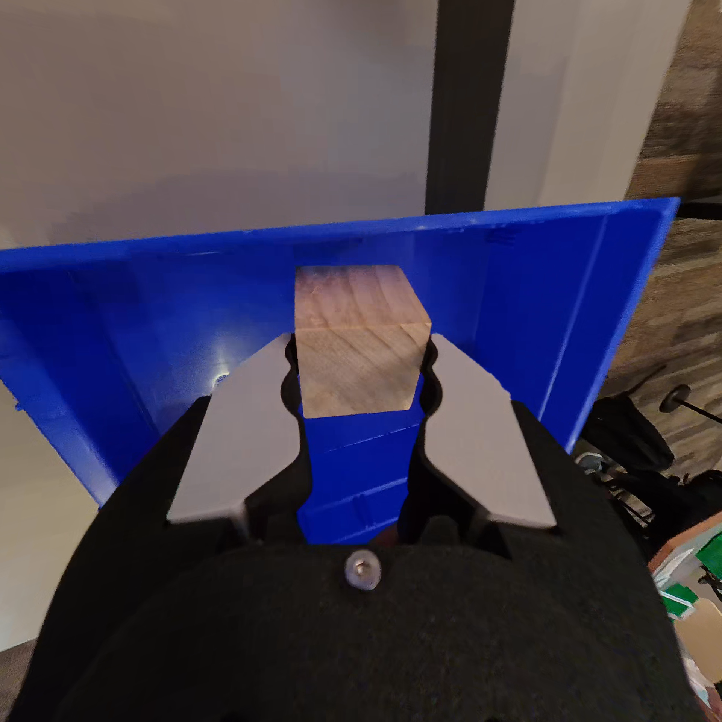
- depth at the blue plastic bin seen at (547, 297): 19.9cm
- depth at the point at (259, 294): 19.4cm
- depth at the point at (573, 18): 18.0cm
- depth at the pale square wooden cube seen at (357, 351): 11.4cm
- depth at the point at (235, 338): 20.2cm
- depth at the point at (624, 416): 176.6cm
